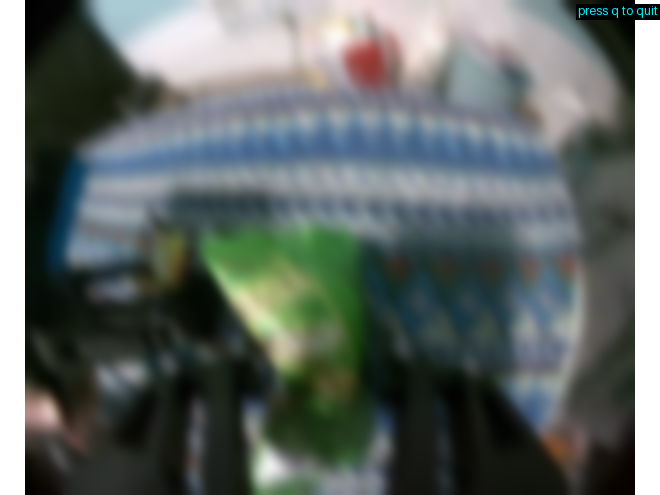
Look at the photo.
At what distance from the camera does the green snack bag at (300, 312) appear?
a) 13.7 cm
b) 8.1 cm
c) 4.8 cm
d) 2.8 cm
b

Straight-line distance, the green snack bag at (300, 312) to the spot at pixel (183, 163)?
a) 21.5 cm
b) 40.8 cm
a

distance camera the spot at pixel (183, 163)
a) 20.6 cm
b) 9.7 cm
a

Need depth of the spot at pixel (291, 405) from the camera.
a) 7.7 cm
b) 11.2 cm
a

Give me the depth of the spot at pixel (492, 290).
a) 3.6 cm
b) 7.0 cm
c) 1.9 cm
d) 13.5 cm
d

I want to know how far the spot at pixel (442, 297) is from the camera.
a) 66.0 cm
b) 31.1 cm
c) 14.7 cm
c

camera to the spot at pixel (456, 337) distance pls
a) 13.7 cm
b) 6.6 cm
a

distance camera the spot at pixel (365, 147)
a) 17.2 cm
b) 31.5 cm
a

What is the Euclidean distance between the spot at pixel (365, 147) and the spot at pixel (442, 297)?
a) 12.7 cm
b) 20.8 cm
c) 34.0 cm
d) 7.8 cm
a

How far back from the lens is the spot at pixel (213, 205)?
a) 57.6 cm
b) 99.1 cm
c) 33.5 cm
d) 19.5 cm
d

